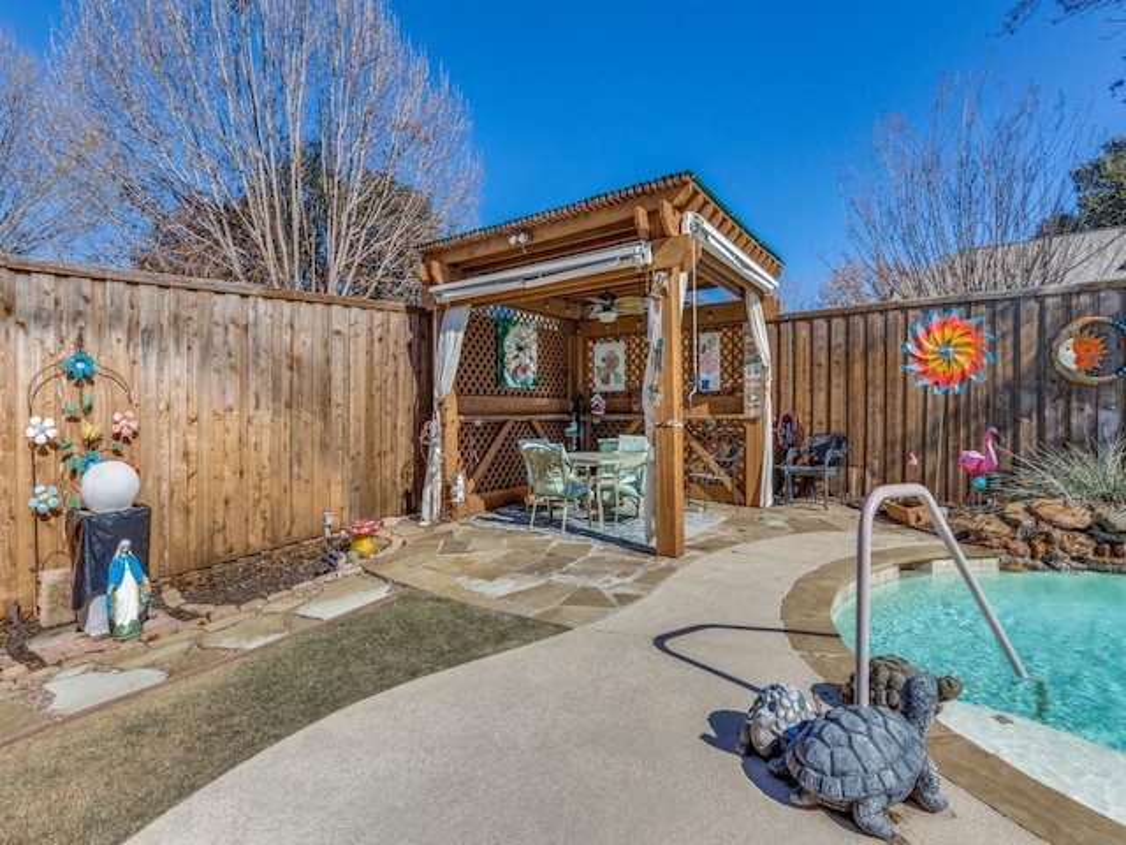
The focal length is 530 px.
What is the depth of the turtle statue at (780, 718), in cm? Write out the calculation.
Edge pixels: (801, 691), (740, 754)
Real size: about 30.2 cm
Size in pixels = sqrt((801 - 740)^2 + (754 - 691)^2) = 88 px
Depth = focal length * real size / size in pixels = 530 * 30.2 / 88 = 181.9 cm
